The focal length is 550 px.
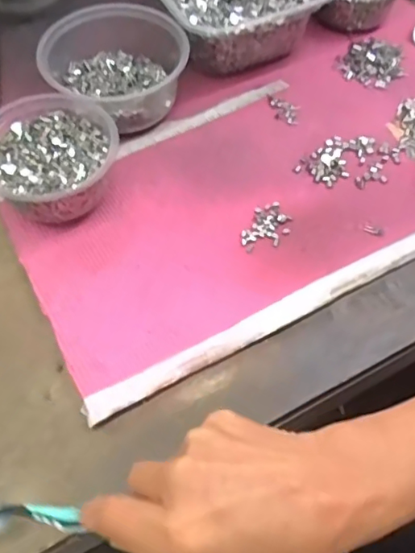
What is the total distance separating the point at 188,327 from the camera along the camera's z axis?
42.8 centimetres

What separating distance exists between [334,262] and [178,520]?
27.9 cm

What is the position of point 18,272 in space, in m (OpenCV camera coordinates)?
(-0.159, -0.004, 0.463)

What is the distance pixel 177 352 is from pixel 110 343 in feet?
0.170

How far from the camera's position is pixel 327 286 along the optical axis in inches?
17.48

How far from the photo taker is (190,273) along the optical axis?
45.2cm

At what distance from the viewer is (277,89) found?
0.561 meters

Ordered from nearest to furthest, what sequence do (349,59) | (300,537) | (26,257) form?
(300,537) < (26,257) < (349,59)

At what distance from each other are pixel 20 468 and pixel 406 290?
0.325 meters

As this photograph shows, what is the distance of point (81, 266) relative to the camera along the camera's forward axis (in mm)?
456

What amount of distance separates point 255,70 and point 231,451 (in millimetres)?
439

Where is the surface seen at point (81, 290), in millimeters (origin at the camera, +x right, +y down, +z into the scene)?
(-101, 11, 444)

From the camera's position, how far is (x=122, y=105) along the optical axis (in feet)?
1.627

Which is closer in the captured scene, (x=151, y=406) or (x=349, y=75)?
(x=151, y=406)

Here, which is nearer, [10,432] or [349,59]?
[10,432]

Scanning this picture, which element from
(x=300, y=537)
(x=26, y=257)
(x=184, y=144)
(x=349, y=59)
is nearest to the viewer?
(x=300, y=537)

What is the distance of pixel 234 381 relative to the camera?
41.4 cm

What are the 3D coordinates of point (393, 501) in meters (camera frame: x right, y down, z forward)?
(0.085, 0.103, 0.252)

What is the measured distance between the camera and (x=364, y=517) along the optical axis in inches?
9.71

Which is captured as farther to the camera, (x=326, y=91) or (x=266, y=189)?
(x=326, y=91)

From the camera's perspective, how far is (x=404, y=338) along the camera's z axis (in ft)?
1.423

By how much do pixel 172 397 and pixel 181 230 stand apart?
144 millimetres

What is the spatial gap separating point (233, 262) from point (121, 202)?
0.117 m
